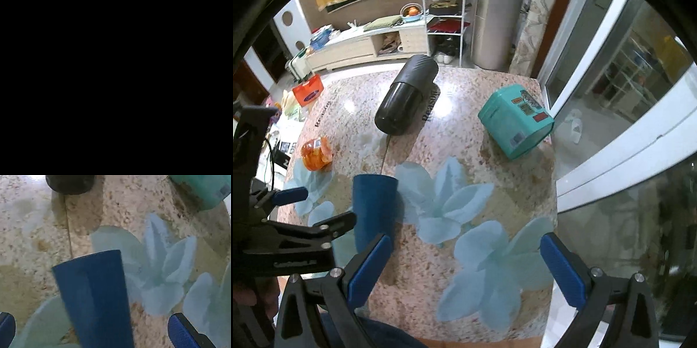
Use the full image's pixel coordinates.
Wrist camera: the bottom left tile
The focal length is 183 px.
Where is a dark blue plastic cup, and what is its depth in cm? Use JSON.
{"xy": [97, 306], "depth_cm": 16.5}
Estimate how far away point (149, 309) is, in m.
0.238
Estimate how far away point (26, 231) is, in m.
0.232
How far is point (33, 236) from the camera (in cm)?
23.3
